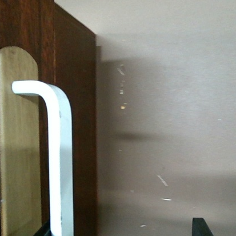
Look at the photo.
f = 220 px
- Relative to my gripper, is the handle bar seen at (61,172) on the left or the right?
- left
